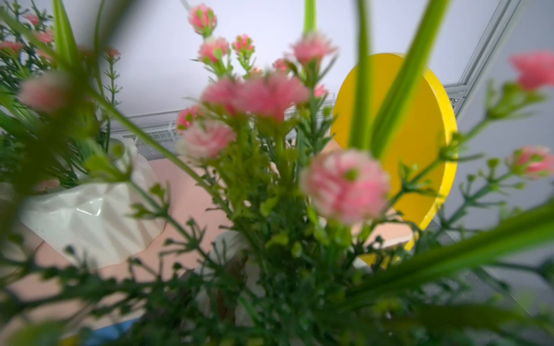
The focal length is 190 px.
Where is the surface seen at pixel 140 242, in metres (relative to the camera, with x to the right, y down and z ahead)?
(-0.132, 0.064, 0.185)

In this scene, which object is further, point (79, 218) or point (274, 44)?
point (274, 44)

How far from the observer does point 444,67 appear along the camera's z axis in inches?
21.08

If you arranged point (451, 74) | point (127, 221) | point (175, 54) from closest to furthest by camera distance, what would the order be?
point (127, 221), point (175, 54), point (451, 74)

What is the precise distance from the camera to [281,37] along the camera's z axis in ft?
1.320

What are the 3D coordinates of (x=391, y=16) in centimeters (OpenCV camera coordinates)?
(25.1, -32.0, 42.8)

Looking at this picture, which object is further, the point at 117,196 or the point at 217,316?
the point at 117,196

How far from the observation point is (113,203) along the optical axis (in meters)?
0.156

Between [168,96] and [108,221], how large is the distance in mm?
323

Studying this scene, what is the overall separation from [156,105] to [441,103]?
1.554ft

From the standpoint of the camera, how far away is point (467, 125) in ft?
2.004

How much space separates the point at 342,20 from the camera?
0.409 m

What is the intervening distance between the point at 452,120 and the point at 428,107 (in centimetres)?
2.1

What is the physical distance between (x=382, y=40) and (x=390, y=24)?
0.031m

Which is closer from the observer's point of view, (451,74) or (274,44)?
(274,44)

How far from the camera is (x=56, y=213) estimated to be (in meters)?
0.140

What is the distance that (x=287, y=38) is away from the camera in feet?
1.331

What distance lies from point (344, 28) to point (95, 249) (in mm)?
528

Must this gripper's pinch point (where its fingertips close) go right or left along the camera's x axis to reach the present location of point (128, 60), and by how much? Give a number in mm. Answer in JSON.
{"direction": "left", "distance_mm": 284}

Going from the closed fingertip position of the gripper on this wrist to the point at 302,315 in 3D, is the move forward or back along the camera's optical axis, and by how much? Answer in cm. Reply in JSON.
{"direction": "back", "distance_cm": 3.5}

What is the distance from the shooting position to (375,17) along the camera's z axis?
421mm

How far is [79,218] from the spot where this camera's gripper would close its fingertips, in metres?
0.161

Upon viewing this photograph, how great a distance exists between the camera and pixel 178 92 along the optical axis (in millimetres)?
406

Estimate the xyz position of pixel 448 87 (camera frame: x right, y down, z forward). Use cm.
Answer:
(49.9, -22.9, 56.7)

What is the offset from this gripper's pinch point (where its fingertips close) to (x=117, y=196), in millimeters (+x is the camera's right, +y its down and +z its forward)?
(-130, -31, 61)

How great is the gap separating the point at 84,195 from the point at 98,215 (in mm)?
17

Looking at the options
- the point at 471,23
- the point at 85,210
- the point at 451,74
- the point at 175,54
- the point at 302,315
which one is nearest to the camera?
the point at 302,315
